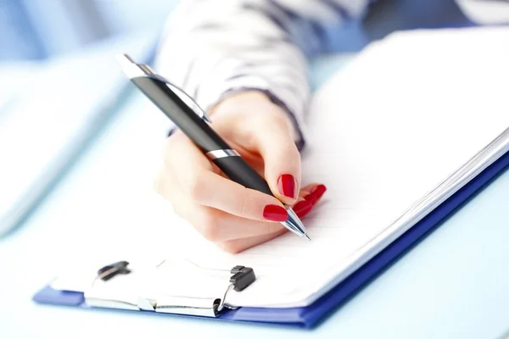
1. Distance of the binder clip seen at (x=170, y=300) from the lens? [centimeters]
46.3 cm
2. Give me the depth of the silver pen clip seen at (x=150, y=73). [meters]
0.512 m
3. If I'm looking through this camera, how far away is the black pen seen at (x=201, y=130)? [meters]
0.498 m
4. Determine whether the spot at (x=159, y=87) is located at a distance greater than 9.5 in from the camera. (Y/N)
Y
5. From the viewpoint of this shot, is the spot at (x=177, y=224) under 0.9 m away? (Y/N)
Y
